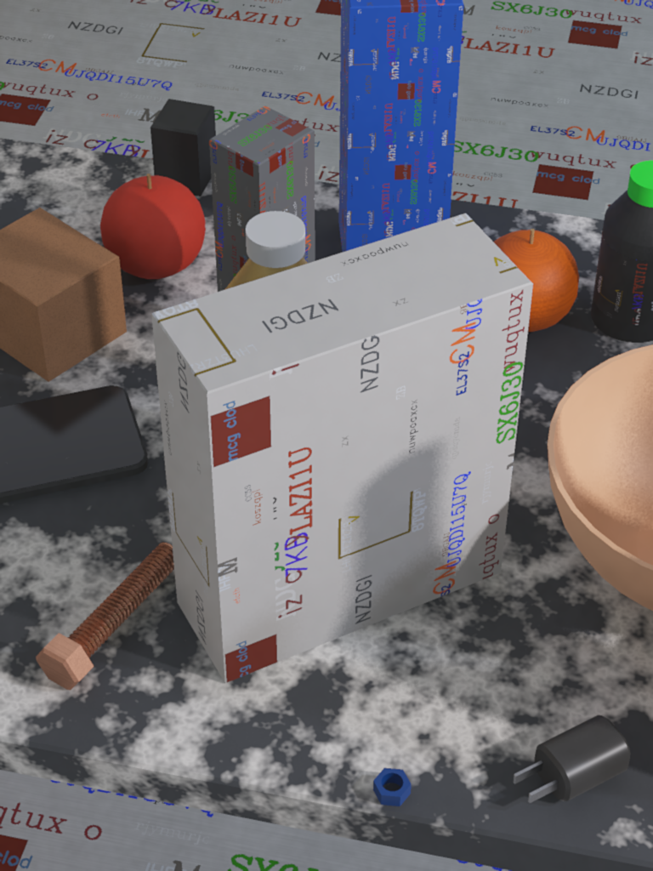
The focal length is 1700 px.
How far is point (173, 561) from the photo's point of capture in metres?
0.924

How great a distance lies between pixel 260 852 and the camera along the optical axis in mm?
1504

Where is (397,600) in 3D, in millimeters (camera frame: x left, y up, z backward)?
(-38, -88, -908)

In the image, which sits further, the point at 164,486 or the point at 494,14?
the point at 494,14

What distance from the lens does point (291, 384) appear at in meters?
0.762

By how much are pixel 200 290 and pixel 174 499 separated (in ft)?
0.953

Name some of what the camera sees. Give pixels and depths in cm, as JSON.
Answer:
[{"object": "box", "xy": [56, 294], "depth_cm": 101.5}]

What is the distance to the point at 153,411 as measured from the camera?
1.031 meters

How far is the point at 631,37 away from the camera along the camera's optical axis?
2489 millimetres

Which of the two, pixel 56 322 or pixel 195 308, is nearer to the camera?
pixel 195 308

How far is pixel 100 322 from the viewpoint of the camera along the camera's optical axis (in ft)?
3.474

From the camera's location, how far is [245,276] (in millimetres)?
872

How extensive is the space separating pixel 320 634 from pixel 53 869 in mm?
698

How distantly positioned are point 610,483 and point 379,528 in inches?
6.74

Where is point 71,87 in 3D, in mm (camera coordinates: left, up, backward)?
(358, 489, -2389)

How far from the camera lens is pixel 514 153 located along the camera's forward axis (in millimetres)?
2275

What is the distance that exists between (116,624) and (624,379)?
1.034 ft

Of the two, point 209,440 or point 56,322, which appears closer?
point 209,440
